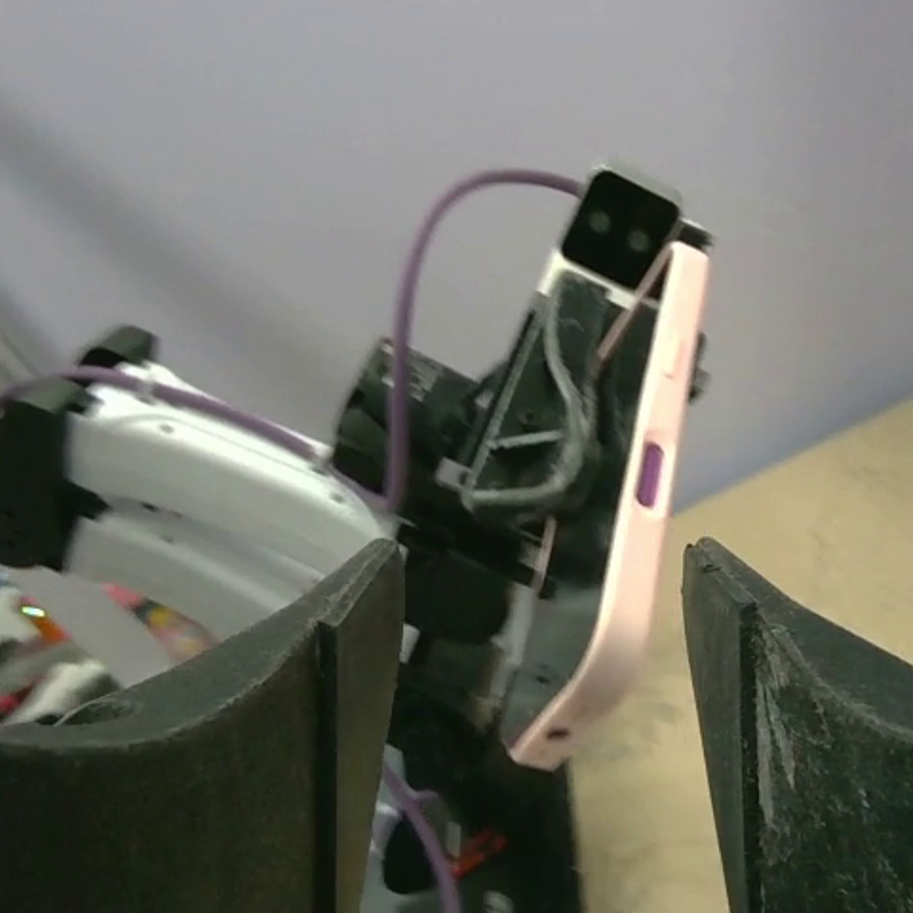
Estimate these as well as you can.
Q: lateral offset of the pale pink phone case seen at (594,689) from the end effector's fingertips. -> Maybe 0.4 in to the right.
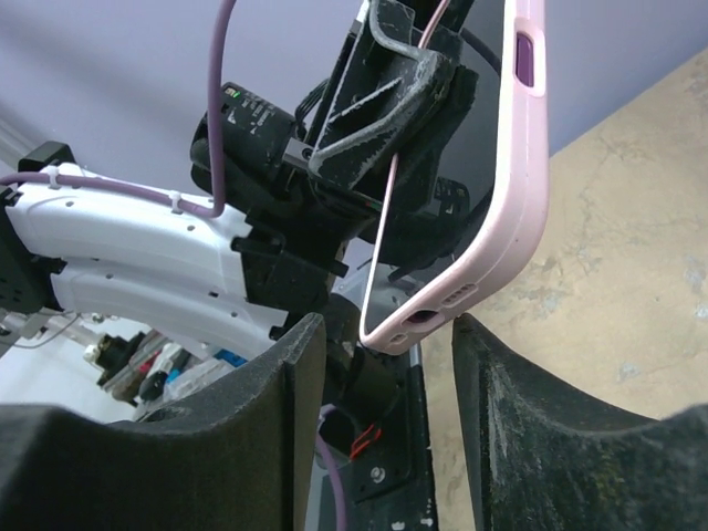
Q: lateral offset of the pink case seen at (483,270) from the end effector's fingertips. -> Maybe 0.8 in to the right.
